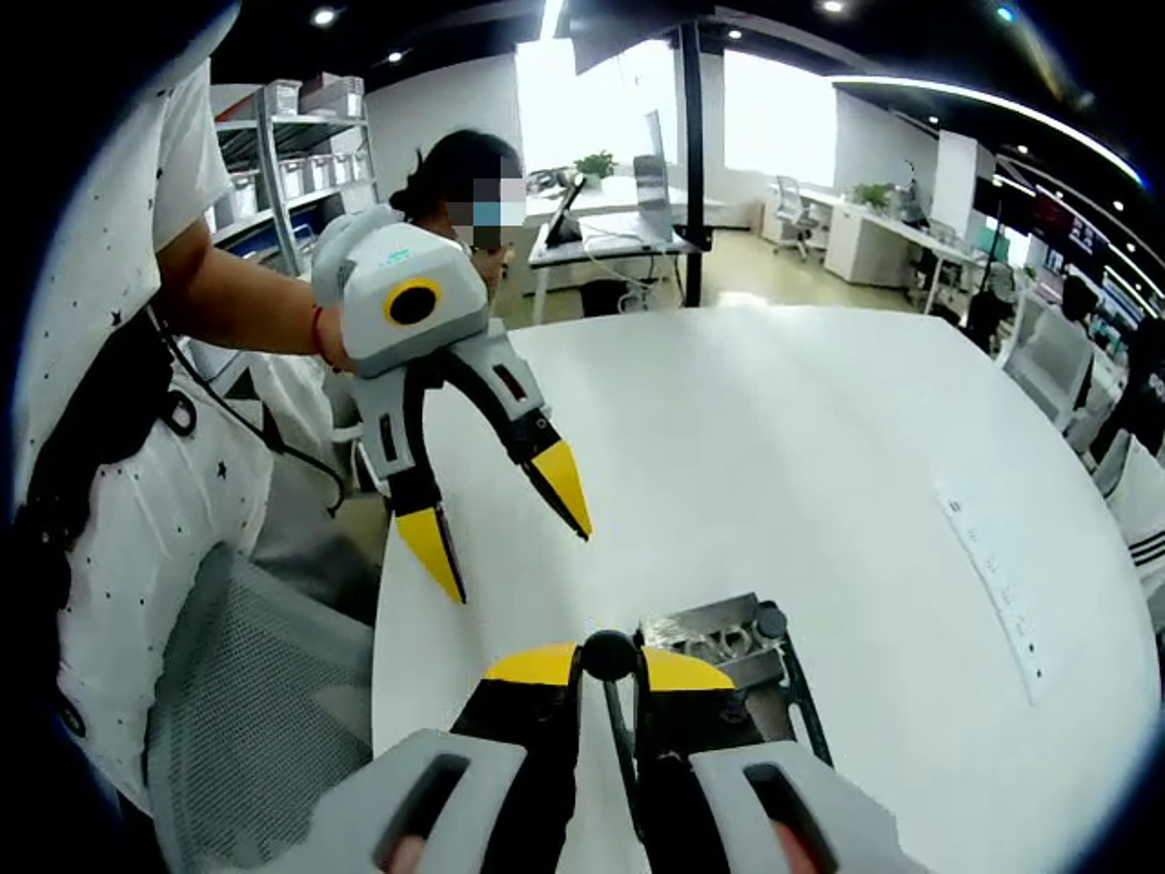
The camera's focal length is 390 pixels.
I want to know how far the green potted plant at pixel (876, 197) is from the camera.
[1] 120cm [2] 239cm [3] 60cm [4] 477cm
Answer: 2
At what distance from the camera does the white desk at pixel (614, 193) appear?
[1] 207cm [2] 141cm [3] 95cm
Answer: 1
